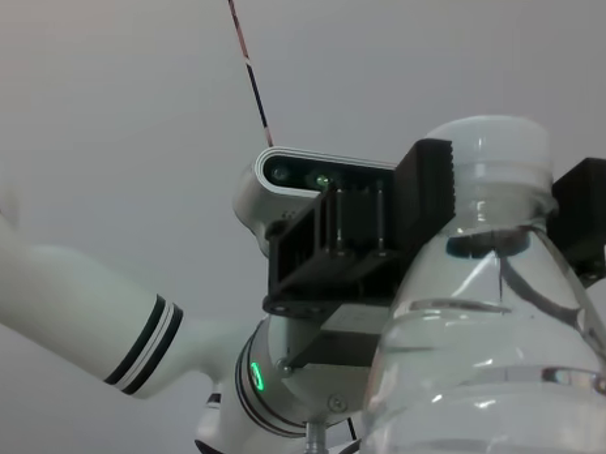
pixel [593, 132] camera depth (millimetres): 818
foreground pick, pixel [72, 326] vs pixel [63, 418]: pixel [72, 326]
distance between pixel [63, 418] and pixel [593, 132] (millimetres): 614
pixel [105, 200] z distance from camera (millimetres): 799
pixel [72, 326] / pixel [17, 111] distance (millimetres): 388
